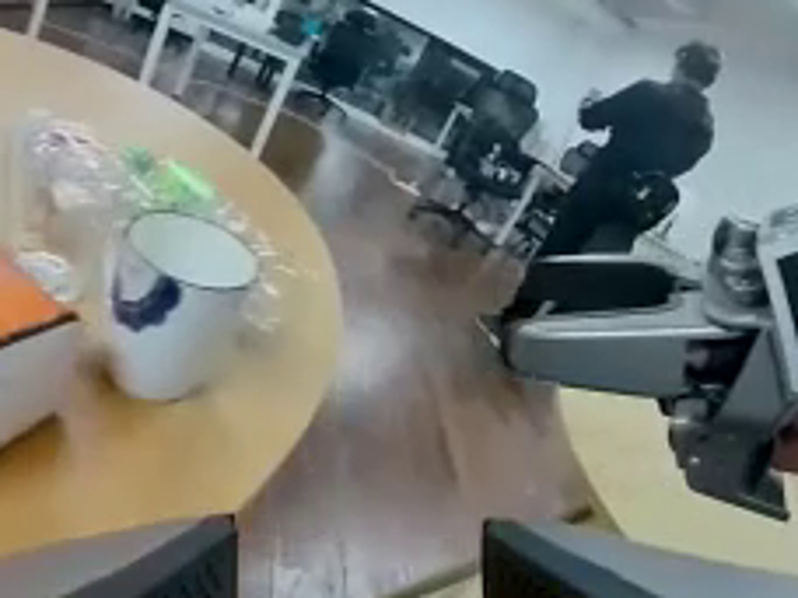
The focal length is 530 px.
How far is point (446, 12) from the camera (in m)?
5.396
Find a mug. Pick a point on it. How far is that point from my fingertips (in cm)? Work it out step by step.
Where the fingertips would meet: at (399, 495), depth ~ 11.0 cm
Mug: at (159, 361), depth ~ 27.7 cm
Ahead = object depth - fingertip depth = 27.7 - 11.0 = 16.7 cm
Right of the fingertips ~ -12.0 cm
Down from the fingertips ~ 0.7 cm
Distance = sqrt(ahead**2 + right**2 + down**2) = sqrt(16.7**2 + (-12.0)**2 + 0.7**2) = 20.6 cm
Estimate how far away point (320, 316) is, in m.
0.470
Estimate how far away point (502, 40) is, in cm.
553.3
